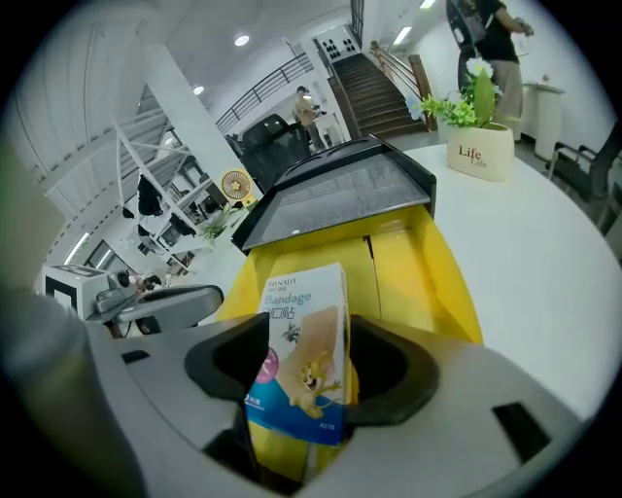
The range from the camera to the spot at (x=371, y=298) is 11.8 cm.
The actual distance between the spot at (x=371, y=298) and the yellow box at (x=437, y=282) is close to 5.6 cm.
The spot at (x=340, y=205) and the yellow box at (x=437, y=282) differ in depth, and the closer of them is the yellow box at (x=437, y=282).
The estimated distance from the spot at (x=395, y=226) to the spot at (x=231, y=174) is 34.0 cm.
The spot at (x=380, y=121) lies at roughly 205.1 cm from the camera.
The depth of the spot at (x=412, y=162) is 10.0 cm.
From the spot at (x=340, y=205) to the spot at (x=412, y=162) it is 7.5 cm.
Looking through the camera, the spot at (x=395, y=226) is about 14.7 cm away.
